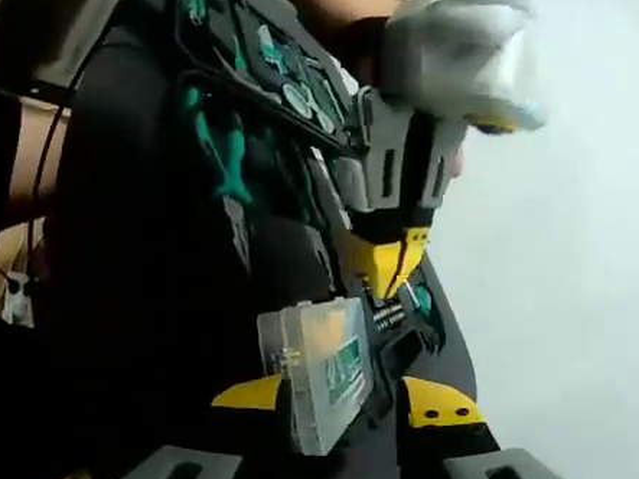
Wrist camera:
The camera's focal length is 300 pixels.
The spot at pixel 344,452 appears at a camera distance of 6 inches.
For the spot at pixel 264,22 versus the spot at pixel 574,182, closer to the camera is the spot at pixel 264,22.
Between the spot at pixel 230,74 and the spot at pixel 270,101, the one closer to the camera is the spot at pixel 230,74.
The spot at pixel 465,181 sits 26 inches from the camera.
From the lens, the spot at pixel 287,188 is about 10 inches away.
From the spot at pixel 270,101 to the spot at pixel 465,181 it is 21 inches.
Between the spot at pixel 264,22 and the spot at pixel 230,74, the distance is 10 inches.
